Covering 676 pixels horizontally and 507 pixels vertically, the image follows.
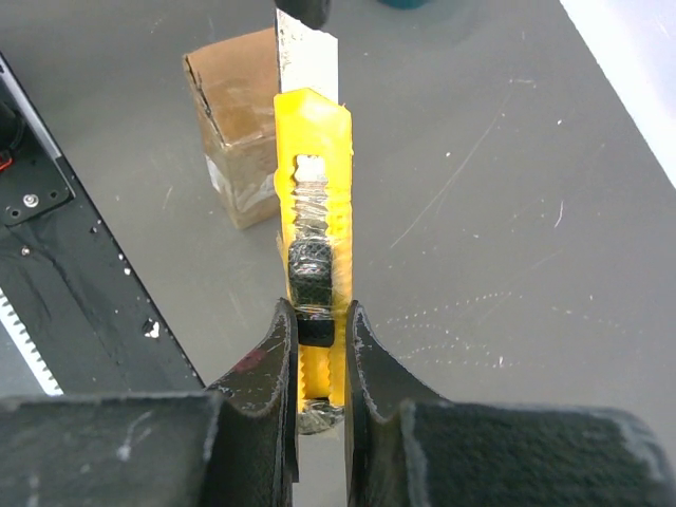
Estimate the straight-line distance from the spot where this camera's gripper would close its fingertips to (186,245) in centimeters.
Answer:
35.5

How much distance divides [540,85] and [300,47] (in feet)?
1.969

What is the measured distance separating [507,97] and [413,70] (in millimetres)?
142

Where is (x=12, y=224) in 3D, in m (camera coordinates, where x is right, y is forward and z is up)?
(-0.334, 0.419, 0.033)

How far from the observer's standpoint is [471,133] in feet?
1.830

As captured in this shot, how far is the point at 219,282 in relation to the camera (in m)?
0.464

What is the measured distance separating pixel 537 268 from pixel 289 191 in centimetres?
51.3

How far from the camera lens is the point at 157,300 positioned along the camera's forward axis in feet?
1.469

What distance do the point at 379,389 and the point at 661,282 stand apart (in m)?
0.695

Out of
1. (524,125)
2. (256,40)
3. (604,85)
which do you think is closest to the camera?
(256,40)

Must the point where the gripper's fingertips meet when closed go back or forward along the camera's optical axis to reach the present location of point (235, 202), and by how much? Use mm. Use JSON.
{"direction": "forward", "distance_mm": 217}

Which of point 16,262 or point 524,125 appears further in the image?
point 524,125

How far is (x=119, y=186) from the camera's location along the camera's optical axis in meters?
0.455

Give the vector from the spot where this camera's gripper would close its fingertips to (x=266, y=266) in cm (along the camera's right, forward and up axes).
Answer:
(-7.8, 32.9, 0.9)

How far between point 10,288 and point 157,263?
5.61 inches

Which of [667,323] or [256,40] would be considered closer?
[256,40]

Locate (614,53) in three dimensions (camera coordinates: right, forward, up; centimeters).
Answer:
(41.5, 61.4, 30.6)

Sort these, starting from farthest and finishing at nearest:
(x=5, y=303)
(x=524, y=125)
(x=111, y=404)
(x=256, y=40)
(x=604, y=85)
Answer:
1. (x=604, y=85)
2. (x=524, y=125)
3. (x=5, y=303)
4. (x=256, y=40)
5. (x=111, y=404)

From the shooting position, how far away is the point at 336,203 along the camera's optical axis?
125mm

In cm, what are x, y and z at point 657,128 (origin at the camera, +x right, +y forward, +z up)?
(48.2, 61.7, 19.4)

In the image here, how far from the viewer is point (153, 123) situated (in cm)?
47.1

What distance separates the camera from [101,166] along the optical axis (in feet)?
1.487

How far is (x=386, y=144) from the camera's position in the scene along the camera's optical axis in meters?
0.529

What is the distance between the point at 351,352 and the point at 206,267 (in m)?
0.393

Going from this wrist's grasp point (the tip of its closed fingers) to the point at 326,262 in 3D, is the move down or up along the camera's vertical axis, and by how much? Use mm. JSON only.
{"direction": "up", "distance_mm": 18}

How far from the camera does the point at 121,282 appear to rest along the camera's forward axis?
1.446 feet
